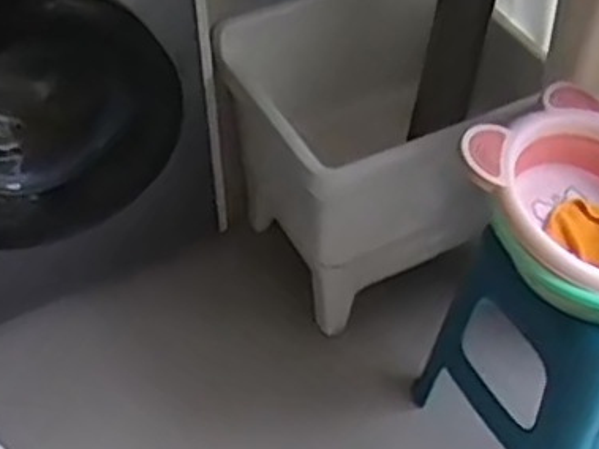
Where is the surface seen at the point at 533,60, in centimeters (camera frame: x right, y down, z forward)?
(41.2, -28.8, 162.2)

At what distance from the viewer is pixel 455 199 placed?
61.63 inches

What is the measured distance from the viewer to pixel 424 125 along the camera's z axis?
5.706 ft

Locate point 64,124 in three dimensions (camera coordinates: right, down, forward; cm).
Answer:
(-38.0, -16.2, 153.3)

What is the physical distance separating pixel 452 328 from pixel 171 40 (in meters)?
0.646

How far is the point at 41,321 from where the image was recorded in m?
1.727

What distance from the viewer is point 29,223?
1.582 meters

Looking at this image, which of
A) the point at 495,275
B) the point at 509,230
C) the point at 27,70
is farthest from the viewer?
the point at 27,70

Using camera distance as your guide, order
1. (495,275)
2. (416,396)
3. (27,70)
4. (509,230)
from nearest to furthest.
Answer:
1. (509,230)
2. (495,275)
3. (27,70)
4. (416,396)

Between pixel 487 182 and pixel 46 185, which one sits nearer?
pixel 487 182

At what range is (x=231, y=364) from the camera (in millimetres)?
1764

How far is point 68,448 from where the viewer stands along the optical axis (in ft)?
5.881

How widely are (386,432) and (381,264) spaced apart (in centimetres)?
30.1

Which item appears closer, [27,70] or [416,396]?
[27,70]

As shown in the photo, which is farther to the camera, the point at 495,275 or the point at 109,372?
the point at 109,372

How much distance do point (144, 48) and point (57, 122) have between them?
18.5 cm

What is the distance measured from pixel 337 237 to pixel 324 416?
0.346 m

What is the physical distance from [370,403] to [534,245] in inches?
24.50

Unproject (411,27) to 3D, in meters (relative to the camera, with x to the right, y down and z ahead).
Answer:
(0.204, -0.356, 1.682)

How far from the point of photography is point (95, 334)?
1.759m

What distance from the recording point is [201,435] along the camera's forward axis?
1.751 m

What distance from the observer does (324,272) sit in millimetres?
1626

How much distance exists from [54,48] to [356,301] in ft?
2.163
